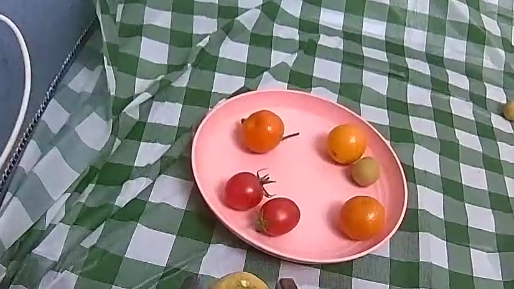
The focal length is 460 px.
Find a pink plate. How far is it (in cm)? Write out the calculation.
Location: (303, 174)
Endpoints: (196, 130), (400, 223)
Size in the image = √((400 − 196)² + (223 − 130)²) = 224 px
Real size ≈ 20.0 cm
Depth = focal length × real size / size in the image = 460 × 20.0 / 224 = 41.1 cm
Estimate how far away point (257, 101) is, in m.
0.464
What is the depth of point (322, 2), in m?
0.623
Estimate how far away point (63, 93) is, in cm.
41.9
